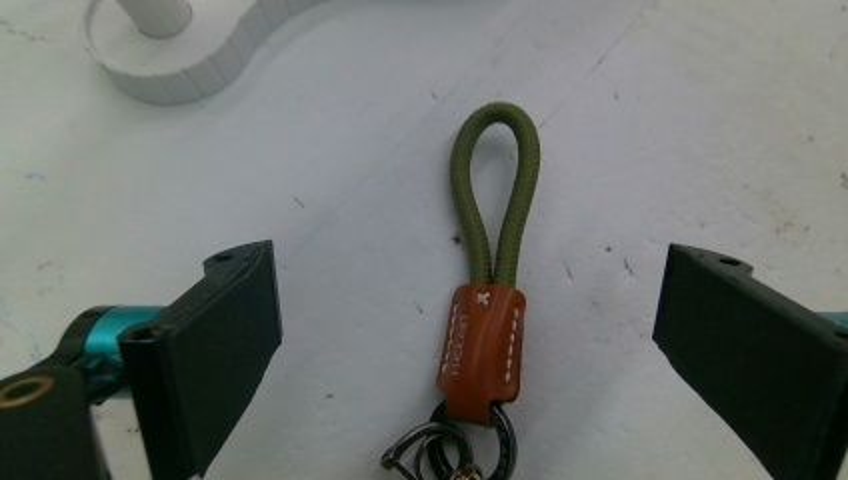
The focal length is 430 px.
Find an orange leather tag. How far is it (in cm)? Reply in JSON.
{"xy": [479, 381], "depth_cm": 11.9}
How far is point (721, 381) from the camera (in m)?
0.079
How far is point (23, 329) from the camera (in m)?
0.137
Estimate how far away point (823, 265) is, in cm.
14.7
